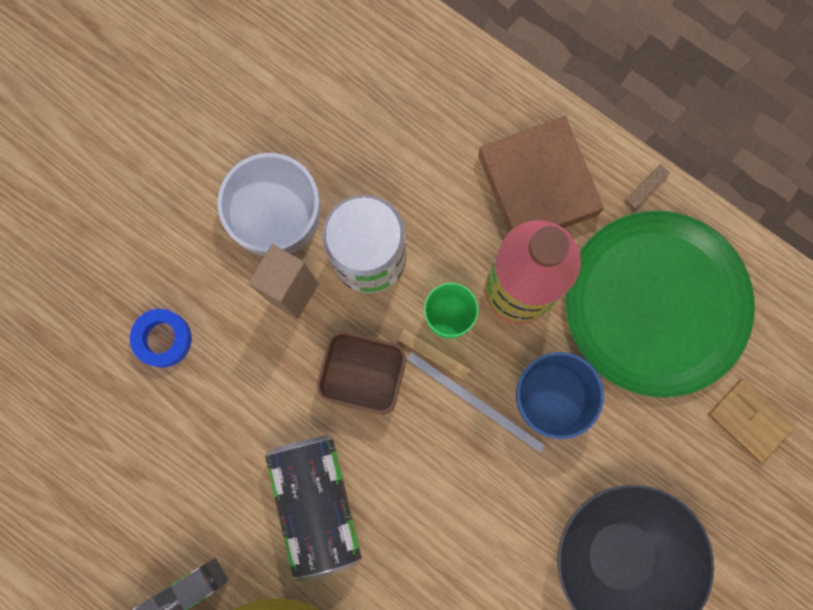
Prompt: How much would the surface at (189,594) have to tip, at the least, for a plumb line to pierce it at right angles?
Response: 0 degrees

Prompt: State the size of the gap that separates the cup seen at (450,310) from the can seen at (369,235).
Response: 0.038 metres

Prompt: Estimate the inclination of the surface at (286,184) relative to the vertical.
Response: 90 degrees

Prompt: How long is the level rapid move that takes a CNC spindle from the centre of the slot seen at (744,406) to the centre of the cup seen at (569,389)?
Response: 0.184 metres

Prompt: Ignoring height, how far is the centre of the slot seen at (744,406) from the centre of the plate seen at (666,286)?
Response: 0.128 metres

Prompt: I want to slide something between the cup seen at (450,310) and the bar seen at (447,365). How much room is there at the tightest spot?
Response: 0.012 metres

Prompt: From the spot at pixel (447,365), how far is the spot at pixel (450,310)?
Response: 0.055 metres

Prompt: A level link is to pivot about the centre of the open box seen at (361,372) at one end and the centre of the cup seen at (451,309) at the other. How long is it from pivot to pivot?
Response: 0.102 metres

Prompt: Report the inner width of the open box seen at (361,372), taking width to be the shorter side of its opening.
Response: 0.062 metres

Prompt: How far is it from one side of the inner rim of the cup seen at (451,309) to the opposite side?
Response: 0.048 metres

